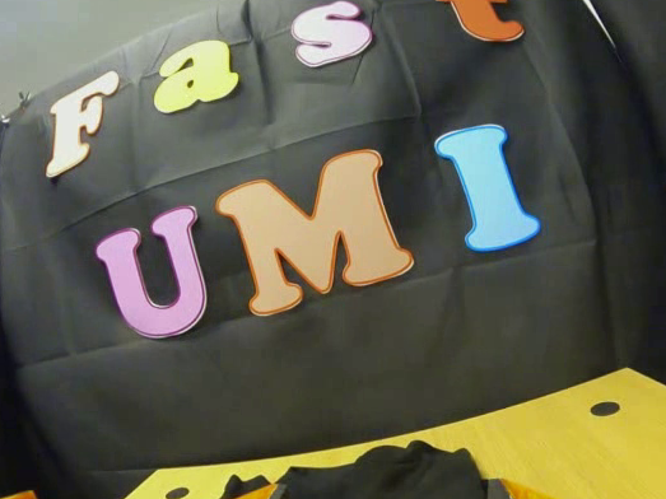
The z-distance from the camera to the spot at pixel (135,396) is 86.8 centimeters.
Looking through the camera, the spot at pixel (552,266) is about 77.2 centimeters away.
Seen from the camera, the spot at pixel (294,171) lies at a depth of 86.9 centimeters.
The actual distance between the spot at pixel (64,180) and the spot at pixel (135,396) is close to 67.5 centimeters.
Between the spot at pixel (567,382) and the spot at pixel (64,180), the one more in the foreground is the spot at pixel (567,382).
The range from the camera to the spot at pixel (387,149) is 85.5 centimeters.
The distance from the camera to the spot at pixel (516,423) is 61.0 centimeters.
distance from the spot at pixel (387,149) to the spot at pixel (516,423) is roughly 65.2 centimeters
